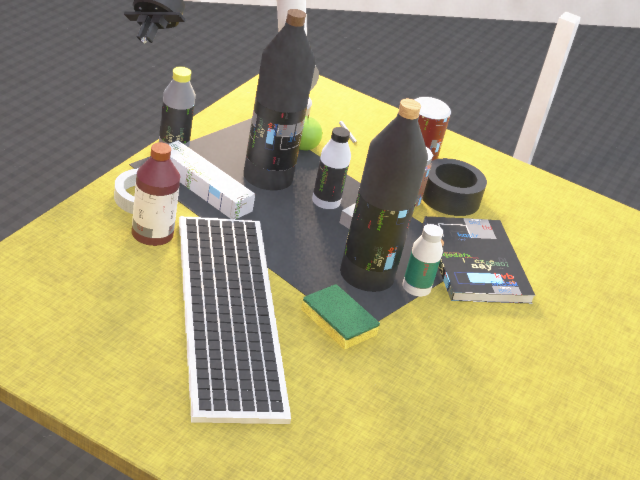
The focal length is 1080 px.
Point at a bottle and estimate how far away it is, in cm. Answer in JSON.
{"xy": [332, 170], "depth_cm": 179.3}
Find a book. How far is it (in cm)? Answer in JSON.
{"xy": [480, 262], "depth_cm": 176.2}
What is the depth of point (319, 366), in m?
1.526
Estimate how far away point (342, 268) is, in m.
1.694
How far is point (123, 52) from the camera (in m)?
3.775
